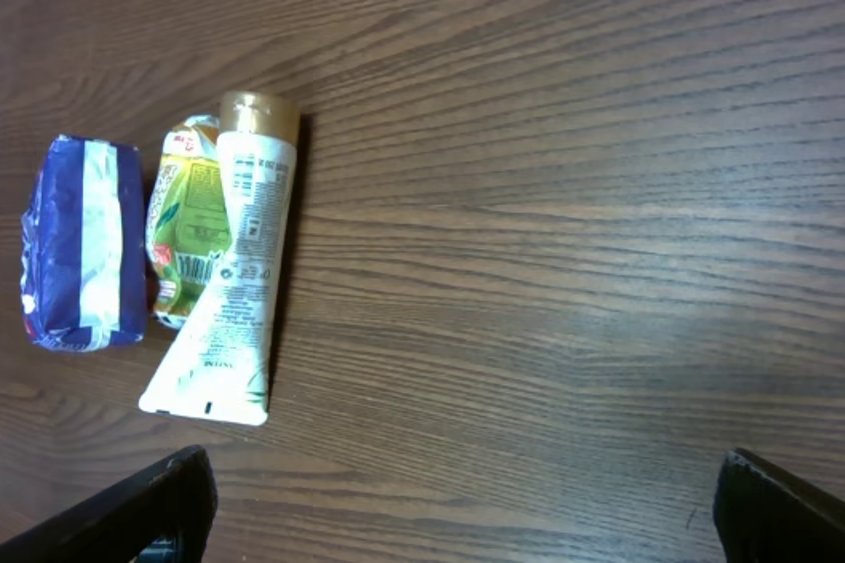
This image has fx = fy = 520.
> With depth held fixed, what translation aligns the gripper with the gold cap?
0.121 metres to the left and 0.036 metres up.
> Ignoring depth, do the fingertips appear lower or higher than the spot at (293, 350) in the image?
The fingertips are lower in the image.
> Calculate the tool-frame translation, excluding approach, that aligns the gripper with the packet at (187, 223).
Move 0.181 metres to the left and 0.032 metres down.
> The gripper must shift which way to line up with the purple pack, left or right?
Going by the photo, left.
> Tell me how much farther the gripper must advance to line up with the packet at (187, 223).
I'd say 0.251 metres.
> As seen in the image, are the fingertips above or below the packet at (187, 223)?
In the image, the fingertips are below the packet at (187, 223).
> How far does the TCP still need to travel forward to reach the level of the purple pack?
That'd be 0.214 metres.
